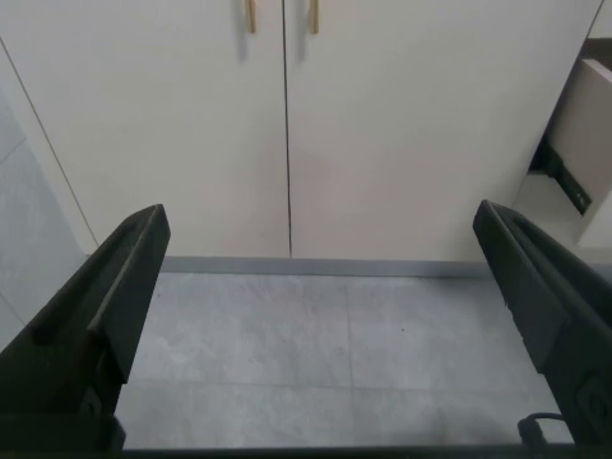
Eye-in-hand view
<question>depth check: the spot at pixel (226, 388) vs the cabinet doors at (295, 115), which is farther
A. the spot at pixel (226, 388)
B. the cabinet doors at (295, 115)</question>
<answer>A</answer>
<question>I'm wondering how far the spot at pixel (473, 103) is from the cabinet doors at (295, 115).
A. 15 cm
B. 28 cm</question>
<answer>B</answer>
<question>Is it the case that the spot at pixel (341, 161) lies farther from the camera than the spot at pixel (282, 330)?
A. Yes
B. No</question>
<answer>B</answer>
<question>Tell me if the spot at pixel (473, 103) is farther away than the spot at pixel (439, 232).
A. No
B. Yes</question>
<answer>A</answer>
